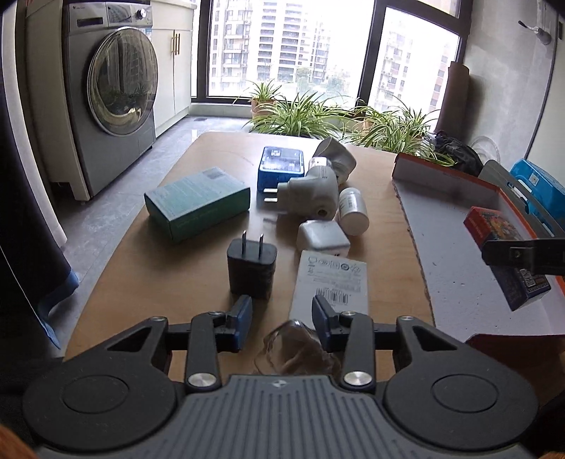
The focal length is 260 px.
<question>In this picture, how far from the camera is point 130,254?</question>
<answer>approximately 226 mm</answer>
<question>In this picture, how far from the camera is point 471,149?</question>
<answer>approximately 1170 mm</answer>
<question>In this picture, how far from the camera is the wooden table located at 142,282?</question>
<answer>approximately 203 mm</answer>
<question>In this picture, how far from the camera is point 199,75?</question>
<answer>approximately 1642 mm</answer>
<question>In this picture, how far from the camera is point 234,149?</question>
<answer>approximately 439 mm</answer>
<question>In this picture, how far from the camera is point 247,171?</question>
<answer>approximately 379 mm</answer>
